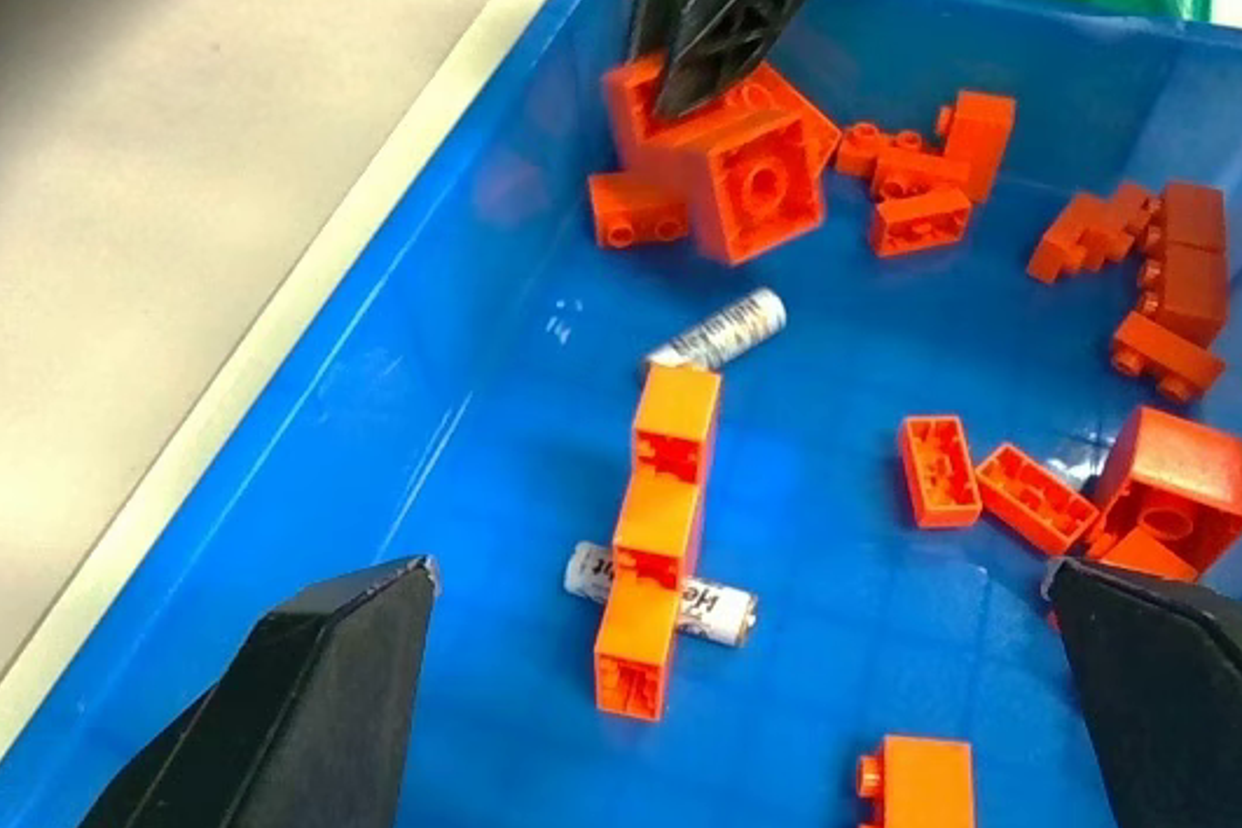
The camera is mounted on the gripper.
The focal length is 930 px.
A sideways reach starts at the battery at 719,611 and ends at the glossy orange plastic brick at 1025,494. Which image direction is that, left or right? right
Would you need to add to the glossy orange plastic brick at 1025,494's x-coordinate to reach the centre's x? no
